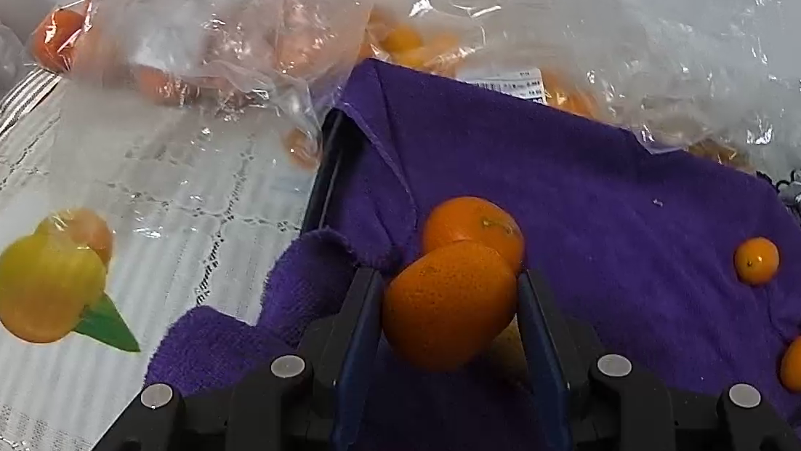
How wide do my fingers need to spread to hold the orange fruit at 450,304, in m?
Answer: The breadth of the orange fruit at 450,304 is about 0.038 m.
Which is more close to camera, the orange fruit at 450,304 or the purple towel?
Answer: Weighing the orange fruit at 450,304 against the purple towel for camera distance, the nearer is the orange fruit.
